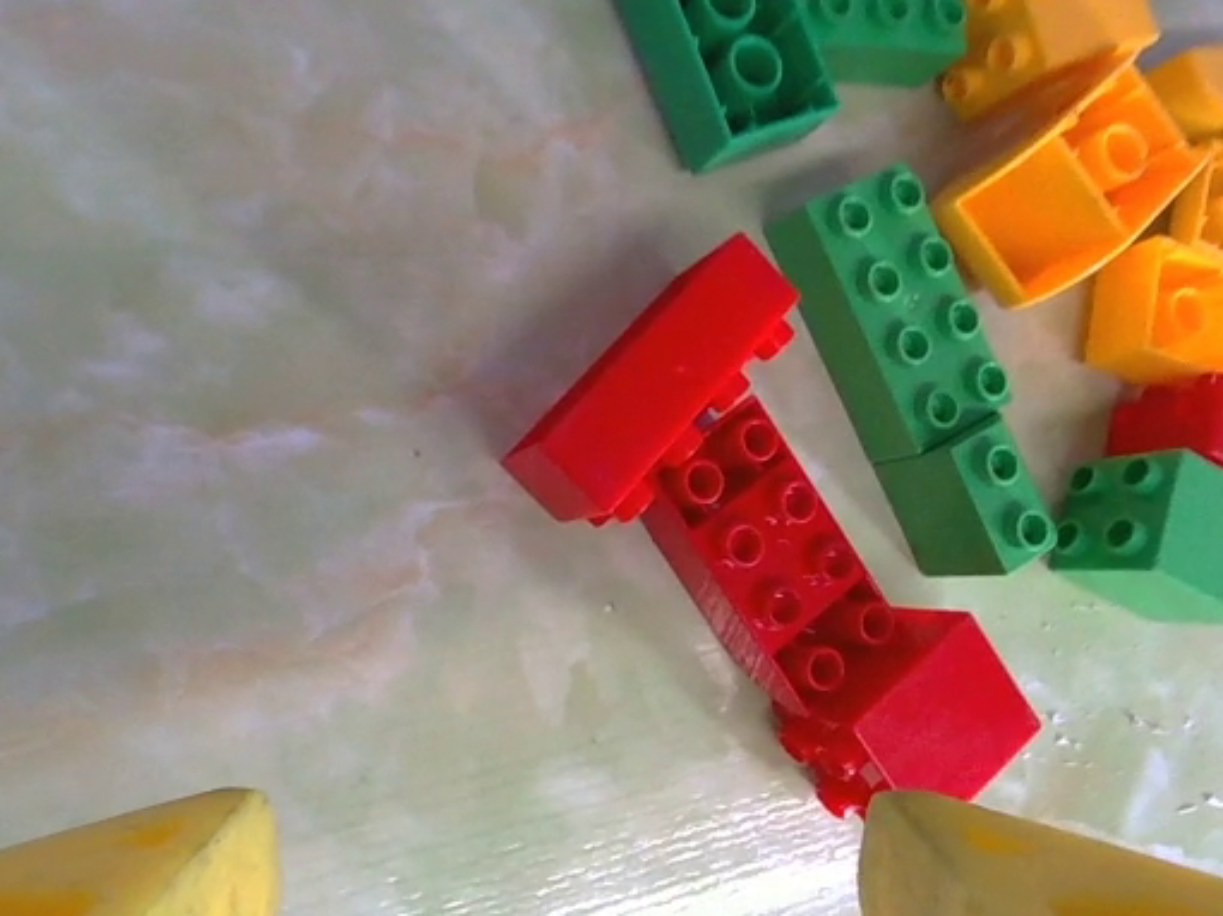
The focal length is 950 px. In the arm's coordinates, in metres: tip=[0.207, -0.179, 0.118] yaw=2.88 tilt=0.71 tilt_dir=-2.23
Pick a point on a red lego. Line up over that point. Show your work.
Red lego: pixel (622, 423)
Where the gripper would land: (407, 693)
Offset right in the picture ~ 0.035 m
Offset up in the picture ~ 0.053 m
Picture right, in the arm's axes = (cos(yaw), sin(yaw)) = (cos(2.88), sin(2.88)) = (-0.966, 0.259)
Picture up, in the arm's axes = (-sin(yaw), cos(yaw)) = (-0.259, -0.966)
Move = offset right * picture right + offset up * picture up = 0.035 * (-0.966, 0.259) + 0.053 * (-0.259, -0.966) = (-0.048, -0.042) m
Goal = tip + move = (0.207, -0.179) + (-0.048, -0.042) = (0.159, -0.221) m
Distance to move = sqrt((-0.048)**2 + (-0.042)**2) = 0.064 m
Lined up before moving (within 0.02 m)? 0.064 >= 0.02, so no
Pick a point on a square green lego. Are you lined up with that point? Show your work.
Square green lego: pixel (1166, 533)
Where the gripper would land: (407, 693)
Offset right in the picture ~ 0.171 m
Offset up in the picture ~ 0.037 m
Picture right, in the arm's axes = (cos(yaw), sin(yaw)) = (cos(2.88), sin(2.88)) = (-0.966, 0.259)
Picture up, in the arm's axes = (-sin(yaw), cos(yaw)) = (-0.259, -0.966)
Move = offset right * picture right + offset up * picture up = 0.171 * (-0.966, 0.259) + 0.037 * (-0.259, -0.966) = (-0.175, 0.009) m
Goal = tip + move = (0.207, -0.179) + (-0.175, 0.009) = (0.032, -0.170) m
Distance to move = sqrt((-0.175)**2 + 0.009**2) = 0.175 m
Lined up (within 0.02 m)? 0.175 >= 0.02, so no
